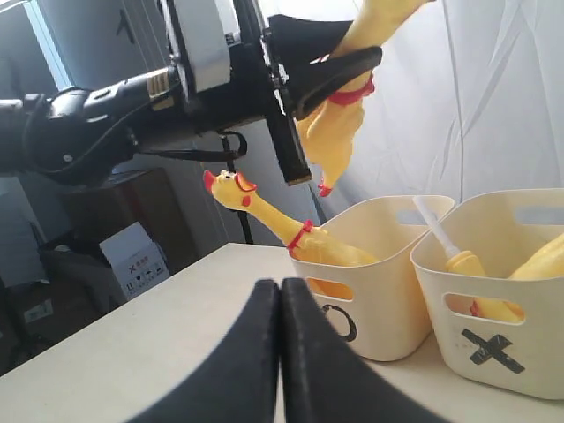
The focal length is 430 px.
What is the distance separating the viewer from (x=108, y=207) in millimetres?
1855

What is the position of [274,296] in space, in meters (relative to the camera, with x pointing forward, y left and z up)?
(0.104, 0.002, -0.020)

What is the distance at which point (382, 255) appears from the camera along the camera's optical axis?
0.75 metres

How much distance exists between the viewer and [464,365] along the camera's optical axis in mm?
490

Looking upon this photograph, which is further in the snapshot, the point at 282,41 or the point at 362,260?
the point at 362,260

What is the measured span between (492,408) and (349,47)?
0.39 meters

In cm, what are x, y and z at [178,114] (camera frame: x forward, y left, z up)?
(32.2, 7.7, 7.3)

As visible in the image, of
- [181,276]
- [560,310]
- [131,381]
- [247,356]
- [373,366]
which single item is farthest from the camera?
[181,276]

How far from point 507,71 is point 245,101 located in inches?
22.50

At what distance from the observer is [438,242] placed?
0.55m

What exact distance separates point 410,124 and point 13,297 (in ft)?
5.85

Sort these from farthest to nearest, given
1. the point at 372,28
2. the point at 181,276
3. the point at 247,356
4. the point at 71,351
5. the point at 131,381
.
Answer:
the point at 181,276 → the point at 71,351 → the point at 131,381 → the point at 372,28 → the point at 247,356

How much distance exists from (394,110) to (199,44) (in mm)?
687

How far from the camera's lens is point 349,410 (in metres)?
0.06

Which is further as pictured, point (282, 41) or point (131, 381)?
point (131, 381)

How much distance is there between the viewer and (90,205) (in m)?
1.95

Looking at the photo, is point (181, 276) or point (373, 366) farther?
point (181, 276)

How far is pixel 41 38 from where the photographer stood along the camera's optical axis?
91.45 inches

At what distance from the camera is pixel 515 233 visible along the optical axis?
0.62 metres

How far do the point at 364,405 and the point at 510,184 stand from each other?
81.7 cm

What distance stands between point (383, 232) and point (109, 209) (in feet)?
4.69

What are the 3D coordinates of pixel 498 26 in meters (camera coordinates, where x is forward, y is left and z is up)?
(0.686, -0.343, 0.295)

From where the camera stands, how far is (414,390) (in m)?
0.51
